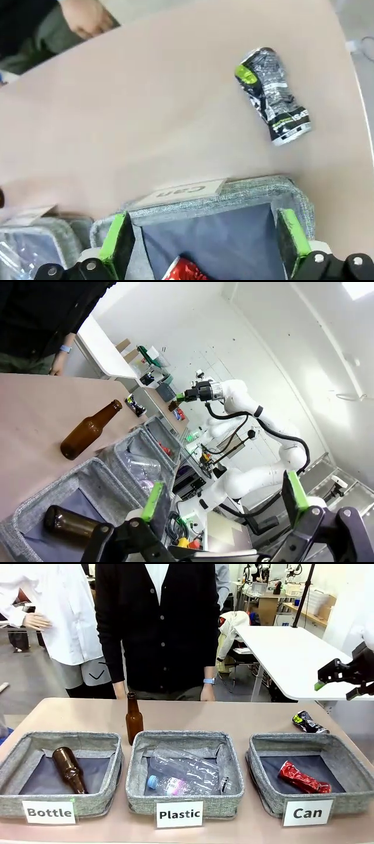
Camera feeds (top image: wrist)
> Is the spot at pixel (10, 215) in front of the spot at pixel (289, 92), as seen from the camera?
nope
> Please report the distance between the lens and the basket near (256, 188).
28.6 cm or so.
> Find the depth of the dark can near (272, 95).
Around 31.9 cm.
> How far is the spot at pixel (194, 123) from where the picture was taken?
About 39.3 cm from the camera.
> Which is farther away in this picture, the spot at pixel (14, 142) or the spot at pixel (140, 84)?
It's the spot at pixel (14, 142).
